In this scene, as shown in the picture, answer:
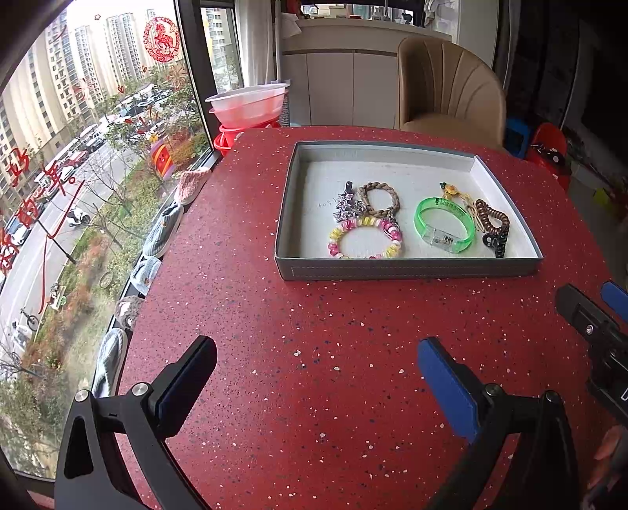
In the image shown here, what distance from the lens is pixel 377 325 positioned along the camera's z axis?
0.20 meters

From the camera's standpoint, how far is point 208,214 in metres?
0.29

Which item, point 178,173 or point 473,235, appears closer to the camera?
point 473,235

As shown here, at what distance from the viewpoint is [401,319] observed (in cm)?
20.0

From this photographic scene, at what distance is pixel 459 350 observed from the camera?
178mm

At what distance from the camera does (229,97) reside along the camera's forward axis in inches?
30.05

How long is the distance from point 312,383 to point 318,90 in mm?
1663

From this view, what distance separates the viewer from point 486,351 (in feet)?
0.57

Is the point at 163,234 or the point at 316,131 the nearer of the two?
the point at 316,131

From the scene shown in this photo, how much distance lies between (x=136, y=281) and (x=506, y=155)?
3.678 ft

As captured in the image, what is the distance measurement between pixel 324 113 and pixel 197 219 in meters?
1.52

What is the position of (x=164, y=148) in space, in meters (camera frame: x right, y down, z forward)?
(-0.645, -0.504, 0.785)

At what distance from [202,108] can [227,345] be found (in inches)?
49.77

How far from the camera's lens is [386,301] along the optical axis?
0.692ft

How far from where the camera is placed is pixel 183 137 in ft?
2.92

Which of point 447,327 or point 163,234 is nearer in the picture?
point 447,327

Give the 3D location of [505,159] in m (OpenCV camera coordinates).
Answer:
(0.422, -0.243, 0.378)
